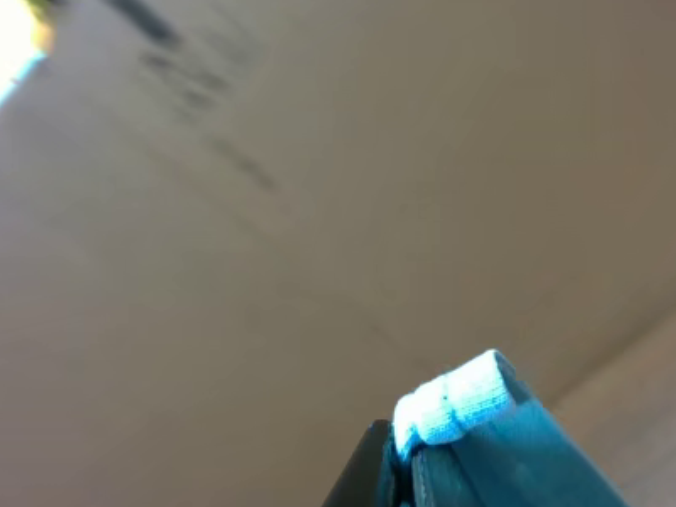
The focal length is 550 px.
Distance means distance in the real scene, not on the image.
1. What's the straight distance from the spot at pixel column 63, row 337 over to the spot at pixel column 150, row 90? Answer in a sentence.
A straight line from the spot at pixel column 63, row 337 to the spot at pixel column 150, row 90 would be 305 millimetres long.
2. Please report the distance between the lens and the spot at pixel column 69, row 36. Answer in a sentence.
From where the picture was taken, the spot at pixel column 69, row 36 is about 519 millimetres away.
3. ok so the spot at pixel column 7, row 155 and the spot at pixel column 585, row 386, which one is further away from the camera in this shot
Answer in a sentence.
When the spot at pixel column 7, row 155 and the spot at pixel column 585, row 386 are compared by camera distance, the farther is the spot at pixel column 585, row 386.
